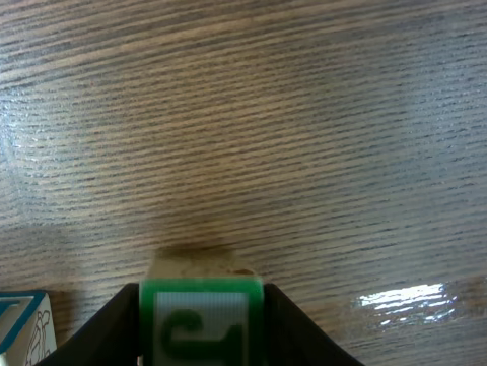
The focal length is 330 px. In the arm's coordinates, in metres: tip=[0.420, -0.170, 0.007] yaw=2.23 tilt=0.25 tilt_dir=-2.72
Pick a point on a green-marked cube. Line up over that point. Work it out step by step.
Green-marked cube: pixel (200, 311)
Going straight down, the gripper lands at: (202, 300)
Gap right in the image ≈ -0.001 m
Gap up in the image ≈ 0.005 m, ignoring height (the point only appears below the landing spot because of the viewpoint)
Image right, in the arm's axes = (cos(yaw), sin(yaw)) = (cos(2.23), sin(2.23)) = (-0.612, 0.790)
Image up, in the arm's axes = (-sin(yaw), cos(yaw)) = (-0.790, -0.612)
Move = gap right · image right + gap up · image up = -0.001 · (-0.612, 0.790) + 0.005 · (-0.790, -0.612) = (-0.003, -0.004) m
New position = tip + move = (0.420, -0.170) + (-0.003, -0.004) = (0.417, -0.174) m
Distance to move = √((-0.003)² + (-0.004)²) = 0.005 m
Already lined up (within 0.02 m)? 0.005 < 0.02, so yes
